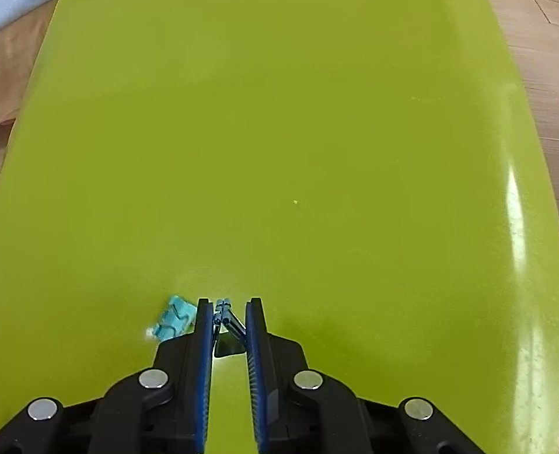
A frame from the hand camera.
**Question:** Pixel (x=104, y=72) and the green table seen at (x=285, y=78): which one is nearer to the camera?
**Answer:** green table seen at (x=285, y=78)

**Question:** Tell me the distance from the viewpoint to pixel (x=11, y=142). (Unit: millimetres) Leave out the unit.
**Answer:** 264

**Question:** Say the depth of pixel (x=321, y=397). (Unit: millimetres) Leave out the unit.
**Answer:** 75

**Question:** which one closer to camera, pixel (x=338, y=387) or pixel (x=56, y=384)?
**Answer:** pixel (x=338, y=387)

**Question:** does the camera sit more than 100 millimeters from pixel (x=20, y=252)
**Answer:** yes

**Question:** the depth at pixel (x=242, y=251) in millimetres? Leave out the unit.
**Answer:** 192

